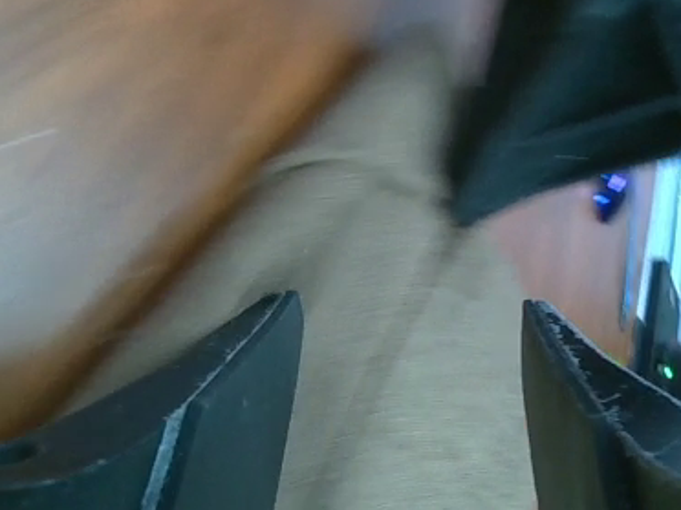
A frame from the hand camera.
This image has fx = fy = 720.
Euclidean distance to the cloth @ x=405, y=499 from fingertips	78 mm
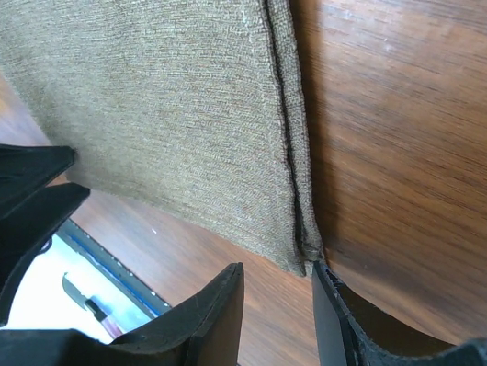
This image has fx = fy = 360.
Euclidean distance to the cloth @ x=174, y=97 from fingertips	85 mm
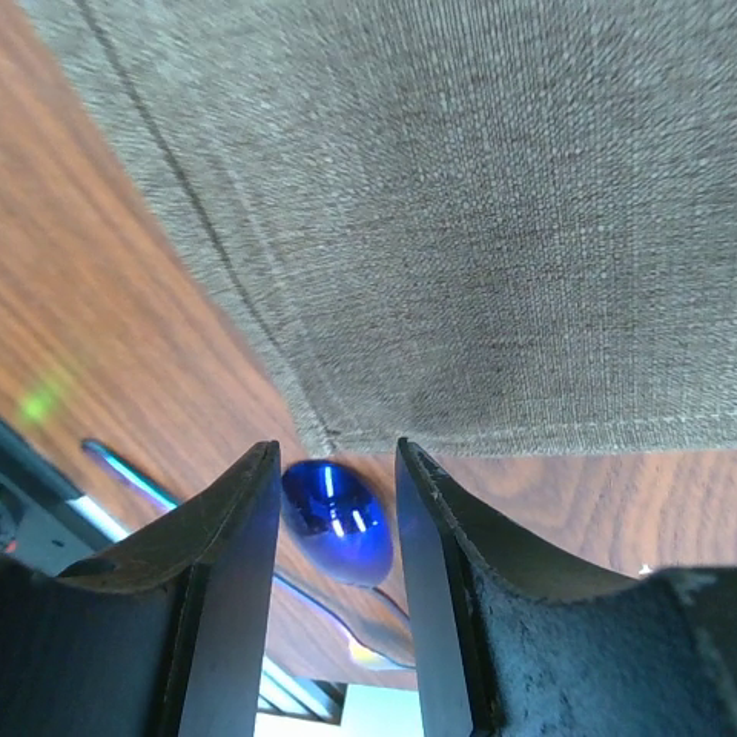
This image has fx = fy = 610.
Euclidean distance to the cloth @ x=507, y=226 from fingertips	66 mm
